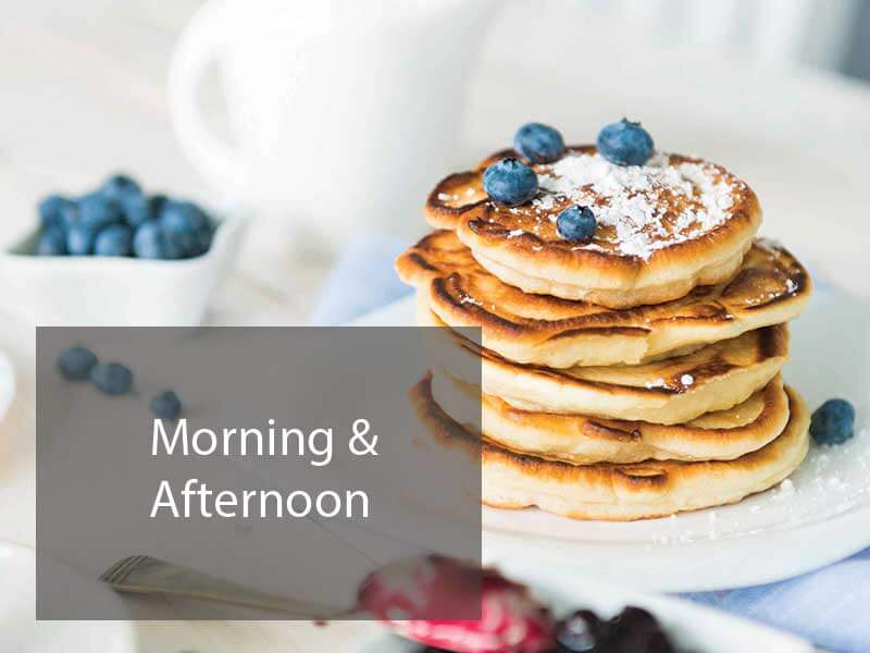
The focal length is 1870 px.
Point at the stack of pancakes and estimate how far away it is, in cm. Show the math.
Location: (611, 339)
Opposite edges: (422, 241), (807, 436)
Size in the image = sqrt((807 - 422)^2 + (436 - 241)^2) = 432 px
Physical size ≈ 10.7 cm
Distance = focal length * physical size / size in the image = 1870 * 10.7 / 432 = 46.3 cm
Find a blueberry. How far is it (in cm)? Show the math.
Location: (625, 144)
Opposite edges: (598, 138), (654, 148)
Size in the image = sqrt((654 - 598)^2 + (148 - 138)^2) = 57 px
Physical size ≈ 1.5 cm
Distance = focal length * physical size / size in the image = 1870 * 1.5 / 57 = 49.2 cm
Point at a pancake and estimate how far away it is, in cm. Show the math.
Location: (592, 322)
Opposite edges: (402, 280), (797, 312)
Size in the image = sqrt((797 - 402)^2 + (312 - 280)^2) = 396 px
Physical size ≈ 9.7 cm
Distance = focal length * physical size / size in the image = 1870 * 9.7 / 396 = 45.8 cm
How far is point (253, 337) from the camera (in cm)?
58.4
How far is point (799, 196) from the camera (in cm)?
70.9
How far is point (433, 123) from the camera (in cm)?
63.6
